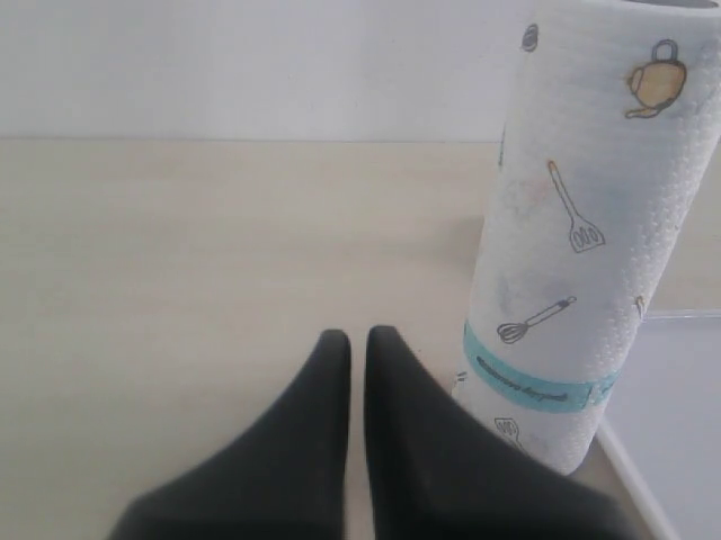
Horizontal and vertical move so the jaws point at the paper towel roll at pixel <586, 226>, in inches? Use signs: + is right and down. (+3.4, -0.1)
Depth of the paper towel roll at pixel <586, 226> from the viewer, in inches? 8.4
